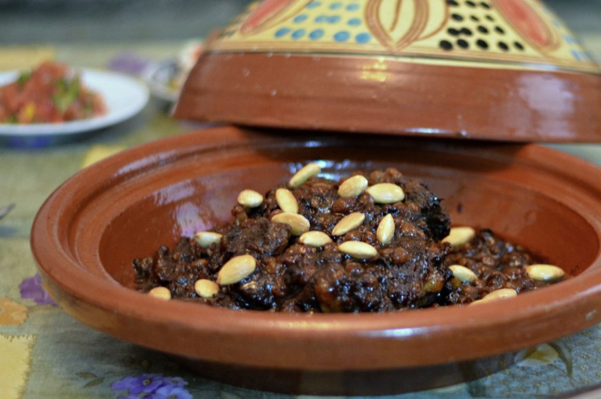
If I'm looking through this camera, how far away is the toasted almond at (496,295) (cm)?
46.3 centimetres
